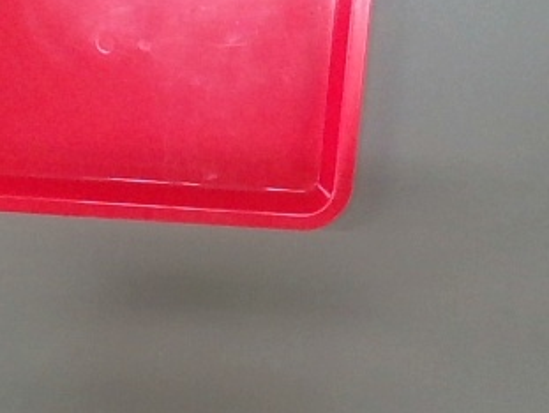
- distance camera the red tray at pixel (143, 41)
- About 526 mm
- I need the actual distance from the surface at (233, 346) to the red tray at pixel (143, 41), not the on-screen one.
- About 266 mm
- From the camera, how far is the surface at (440, 405)?
- About 615 mm
- Determine the distance from the surface at (481, 53) to the surface at (503, 212).
- About 131 mm
